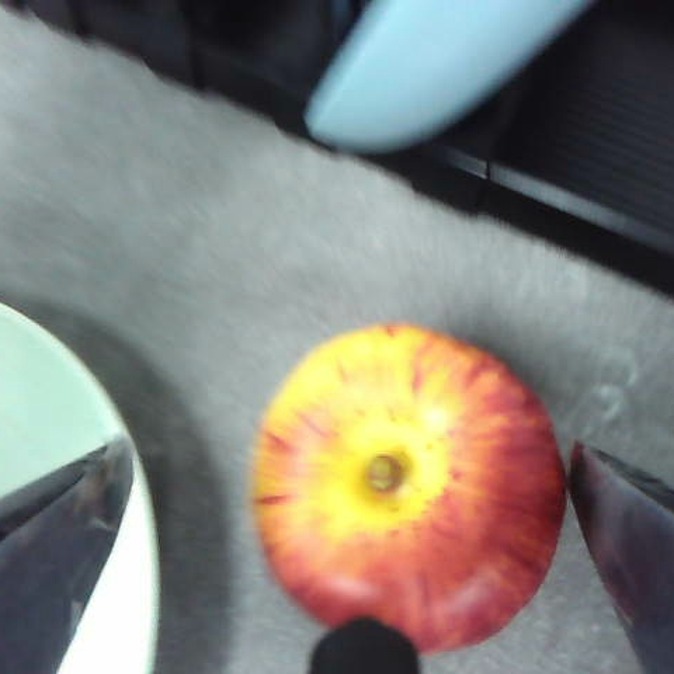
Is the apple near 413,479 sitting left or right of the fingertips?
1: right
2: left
1
